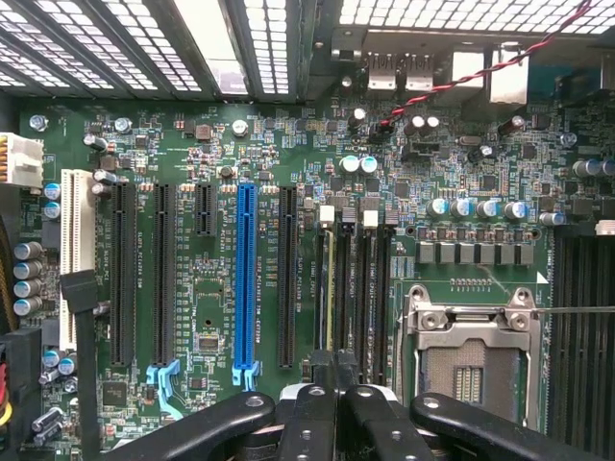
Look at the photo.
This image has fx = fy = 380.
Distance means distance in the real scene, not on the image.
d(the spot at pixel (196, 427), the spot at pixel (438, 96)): 17 cm.
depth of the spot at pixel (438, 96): 18 cm.
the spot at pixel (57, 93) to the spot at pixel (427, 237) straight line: 20 cm.
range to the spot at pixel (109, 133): 19 cm.
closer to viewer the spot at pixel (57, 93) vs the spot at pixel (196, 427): The spot at pixel (196, 427).
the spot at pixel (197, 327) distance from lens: 19 cm.
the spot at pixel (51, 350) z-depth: 19 cm.
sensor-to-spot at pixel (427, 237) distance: 20 cm.
